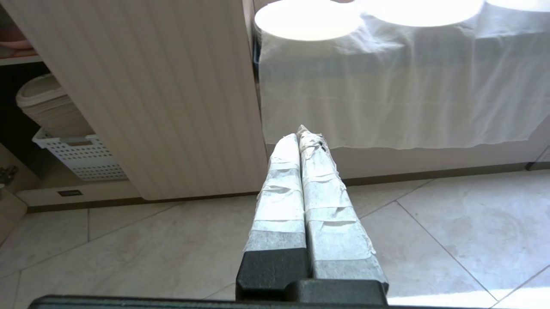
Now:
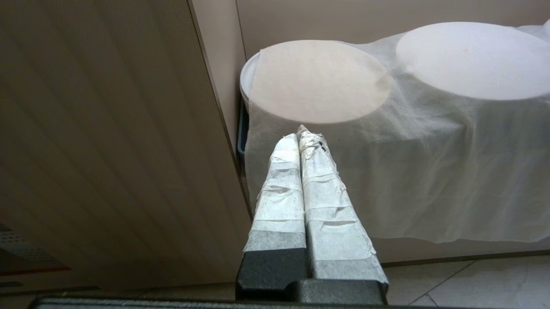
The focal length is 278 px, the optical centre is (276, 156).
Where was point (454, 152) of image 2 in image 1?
[401, 65]
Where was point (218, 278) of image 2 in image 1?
[233, 188]
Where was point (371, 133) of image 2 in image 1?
[343, 48]
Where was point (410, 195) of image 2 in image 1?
[374, 102]
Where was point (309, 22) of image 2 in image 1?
out of view
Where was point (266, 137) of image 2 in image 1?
[273, 51]
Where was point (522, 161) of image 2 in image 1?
[448, 72]
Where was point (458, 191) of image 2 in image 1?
[407, 98]
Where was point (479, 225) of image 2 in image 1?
[429, 134]
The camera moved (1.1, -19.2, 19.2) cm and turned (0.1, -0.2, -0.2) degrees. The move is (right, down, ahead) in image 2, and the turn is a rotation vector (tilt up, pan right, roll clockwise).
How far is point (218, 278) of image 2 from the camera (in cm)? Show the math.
In image 1: (233, 188)
Lens distortion: small
Without the rotation = (233, 188) rotated by (-0.1, 0.2, 0.2) degrees = (234, 188)
Shift in y = 188 − 278 = -90 px
Pixels from centre = 188 − 156 = 32 px
Depth = (focal length × move down − pixels from centre × move ahead) ÷ shift = (278 × (-19.2) − 32 × 19.2) ÷ (-90) = (-5337.6 − 614.4) ÷ (-90) = -5952 ÷ (-90) = 66.1 cm
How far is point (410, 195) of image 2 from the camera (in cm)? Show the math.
In image 1: (374, 102)
Lens distortion: small
Without the rotation = (374, 102) rotated by (-0.1, 0.2, 0.2) degrees = (375, 103)
Shift in y = 103 − 195 = -92 px
Pixels from centre = 103 − 156 = -53 px
Depth = (focal length × move down − pixels from centre × move ahead) ÷ shift = (278 × (-19.2) − (-53) × 19.2) ÷ (-92) = (-5337.6 − (-1017.6)) ÷ (-92) = -4320 ÷ (-92) = 47.0 cm
